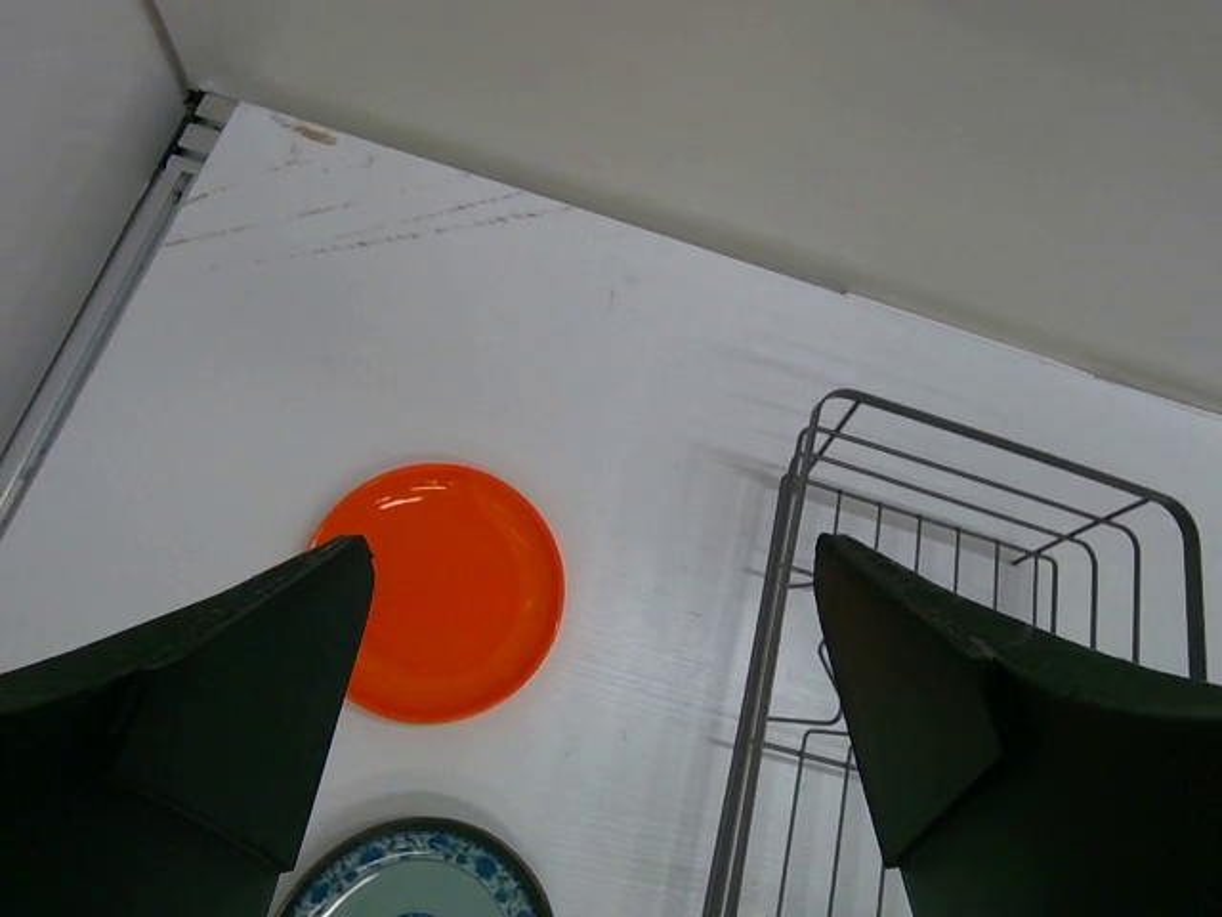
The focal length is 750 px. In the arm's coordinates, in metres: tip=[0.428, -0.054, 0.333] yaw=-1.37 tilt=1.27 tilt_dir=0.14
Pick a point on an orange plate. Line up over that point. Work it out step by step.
Orange plate: at (468, 574)
Spot straight below the gripper: (489, 690)
Offset right in the picture ≈ -0.016 m
Offset up in the picture ≈ 0.068 m
Picture right, in the arm's axes = (cos(yaw), sin(yaw)) = (cos(-1.37), sin(-1.37)) = (0.199, -0.980)
Picture up, in the arm's axes = (-sin(yaw), cos(yaw)) = (0.980, 0.199)
Move = offset right · picture right + offset up · picture up = -0.016 · (0.199, -0.980) + 0.068 · (0.980, 0.199) = (0.063, 0.029) m
Target = tip + move = (0.428, -0.054) + (0.063, 0.029) = (0.491, -0.025) m
Distance to move = √(0.063² + 0.029²) = 0.069 m
Lined up before moving (within 0.02 m)? 0.069 ≥ 0.02, so no
